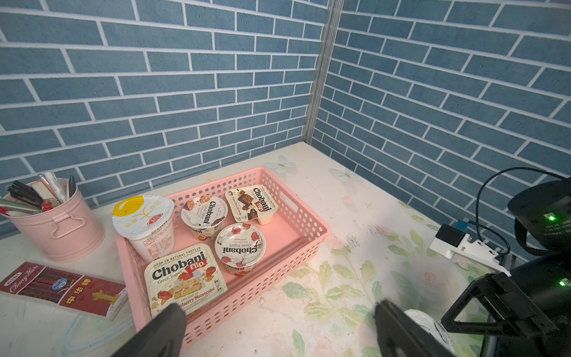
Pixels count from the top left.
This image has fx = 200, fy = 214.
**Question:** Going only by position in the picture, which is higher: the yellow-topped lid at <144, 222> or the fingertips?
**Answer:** The yellow-topped lid at <144, 222>.

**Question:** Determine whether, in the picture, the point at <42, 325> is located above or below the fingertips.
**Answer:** Below.

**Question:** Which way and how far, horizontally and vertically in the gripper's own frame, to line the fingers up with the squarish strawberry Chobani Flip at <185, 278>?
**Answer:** 15.5 centimetres to the left, 18.2 centimetres down.

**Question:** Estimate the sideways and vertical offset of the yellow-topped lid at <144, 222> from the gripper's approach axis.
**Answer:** 22.4 centimetres to the left, 10.6 centimetres down.

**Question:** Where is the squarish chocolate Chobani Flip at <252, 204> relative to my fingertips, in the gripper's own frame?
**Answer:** 6.3 centimetres to the left, 15.0 centimetres down, 34.2 centimetres forward.

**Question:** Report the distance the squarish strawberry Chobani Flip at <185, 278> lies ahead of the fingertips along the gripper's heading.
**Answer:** 17.1 centimetres.

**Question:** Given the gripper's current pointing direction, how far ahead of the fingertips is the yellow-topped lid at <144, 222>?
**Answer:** 21.4 centimetres.

